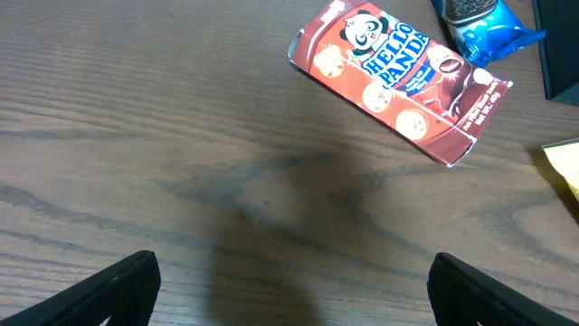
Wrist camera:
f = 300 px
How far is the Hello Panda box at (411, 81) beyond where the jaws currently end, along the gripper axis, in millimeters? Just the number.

132

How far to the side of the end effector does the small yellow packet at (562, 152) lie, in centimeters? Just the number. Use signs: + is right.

+19.4

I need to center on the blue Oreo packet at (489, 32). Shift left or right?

right

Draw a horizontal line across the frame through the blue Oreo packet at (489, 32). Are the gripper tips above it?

no

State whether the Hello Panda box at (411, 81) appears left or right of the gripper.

right

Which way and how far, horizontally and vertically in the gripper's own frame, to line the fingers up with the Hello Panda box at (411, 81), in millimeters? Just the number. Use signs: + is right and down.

[+81, -35]

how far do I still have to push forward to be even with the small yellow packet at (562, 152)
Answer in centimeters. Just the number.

12.1

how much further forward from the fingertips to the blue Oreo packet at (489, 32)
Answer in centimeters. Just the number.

17.5

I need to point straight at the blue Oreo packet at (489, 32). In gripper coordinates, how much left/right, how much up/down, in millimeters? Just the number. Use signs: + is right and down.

[+152, -65]

